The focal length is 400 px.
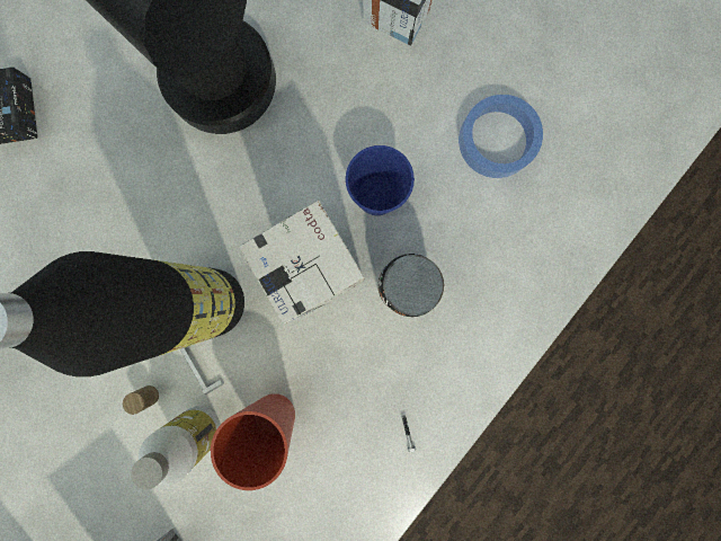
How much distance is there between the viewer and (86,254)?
279mm

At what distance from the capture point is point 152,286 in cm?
29.7

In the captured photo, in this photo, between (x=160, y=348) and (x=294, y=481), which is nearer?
(x=160, y=348)

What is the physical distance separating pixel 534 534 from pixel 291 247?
61.80 inches

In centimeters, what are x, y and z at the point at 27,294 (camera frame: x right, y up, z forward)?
(-18.6, -1.4, 22.6)

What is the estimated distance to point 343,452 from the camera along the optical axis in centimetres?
50.5

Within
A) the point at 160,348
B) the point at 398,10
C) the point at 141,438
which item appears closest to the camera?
the point at 160,348

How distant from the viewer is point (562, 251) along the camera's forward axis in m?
0.515

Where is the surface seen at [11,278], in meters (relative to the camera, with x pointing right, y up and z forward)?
(-0.447, -0.011, 0.517)

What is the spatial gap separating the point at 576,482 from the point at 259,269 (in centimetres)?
155.4

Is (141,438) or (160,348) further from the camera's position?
(141,438)

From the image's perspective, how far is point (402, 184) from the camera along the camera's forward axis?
480 mm

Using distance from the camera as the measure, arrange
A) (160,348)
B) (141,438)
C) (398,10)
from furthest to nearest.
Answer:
(141,438) → (398,10) → (160,348)

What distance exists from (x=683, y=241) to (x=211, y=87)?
165.5 cm

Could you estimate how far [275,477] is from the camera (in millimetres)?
394

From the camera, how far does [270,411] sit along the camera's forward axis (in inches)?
16.36

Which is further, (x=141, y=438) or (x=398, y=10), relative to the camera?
(x=141, y=438)

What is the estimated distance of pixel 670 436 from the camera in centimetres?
141.4

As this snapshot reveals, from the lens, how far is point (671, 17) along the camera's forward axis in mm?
528

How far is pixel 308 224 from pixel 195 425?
0.285 meters

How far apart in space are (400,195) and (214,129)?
9.71 inches

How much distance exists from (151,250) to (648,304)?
5.223ft

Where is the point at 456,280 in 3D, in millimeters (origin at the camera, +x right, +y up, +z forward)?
(123, -12, 514)
